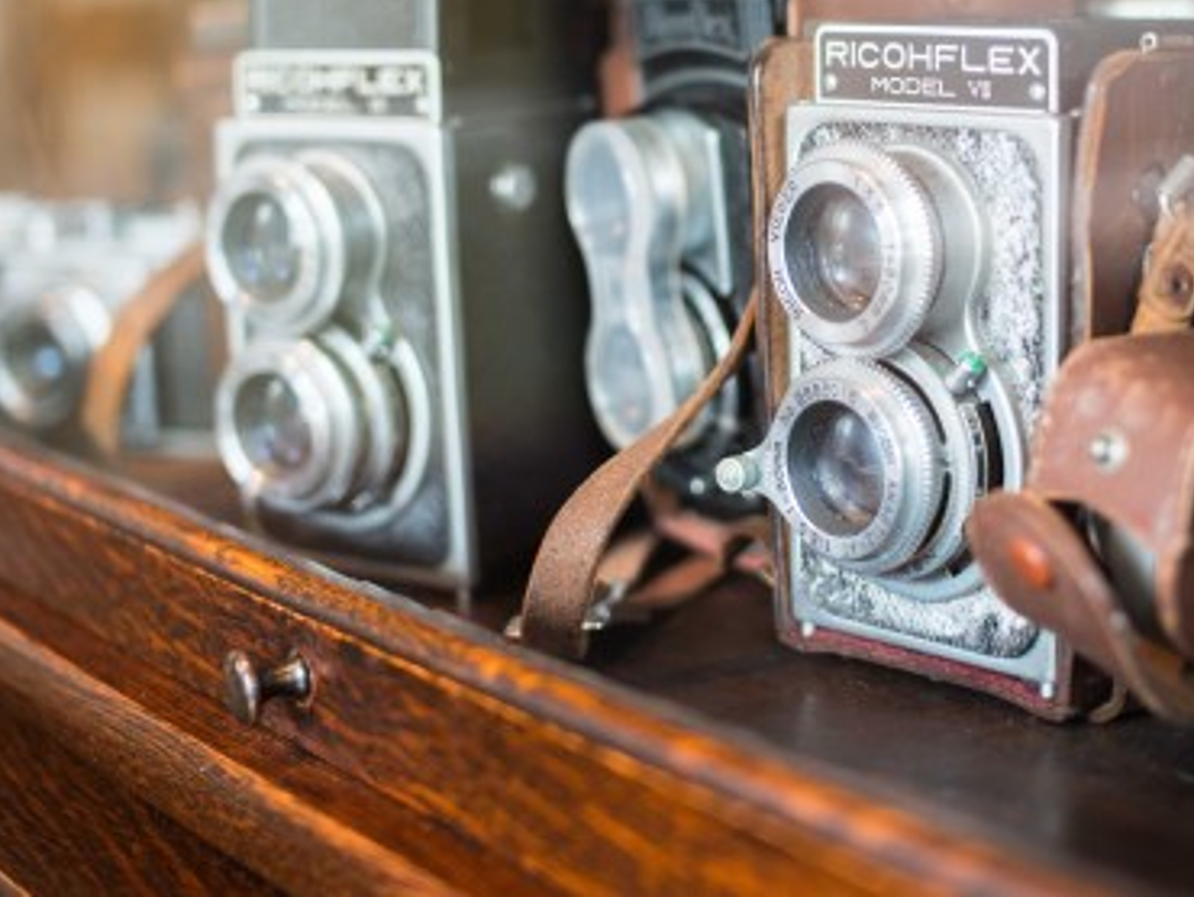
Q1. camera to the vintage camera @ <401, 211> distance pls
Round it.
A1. I'd estimate 78 cm.

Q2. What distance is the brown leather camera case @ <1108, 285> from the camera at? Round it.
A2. It's about 66 cm away.

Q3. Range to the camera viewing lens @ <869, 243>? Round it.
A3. The depth is 68 cm.

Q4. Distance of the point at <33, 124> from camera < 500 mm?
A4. nope

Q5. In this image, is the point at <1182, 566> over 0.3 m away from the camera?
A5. yep

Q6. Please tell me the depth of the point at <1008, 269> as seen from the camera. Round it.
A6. The camera is 67 cm from the point at <1008, 269>.

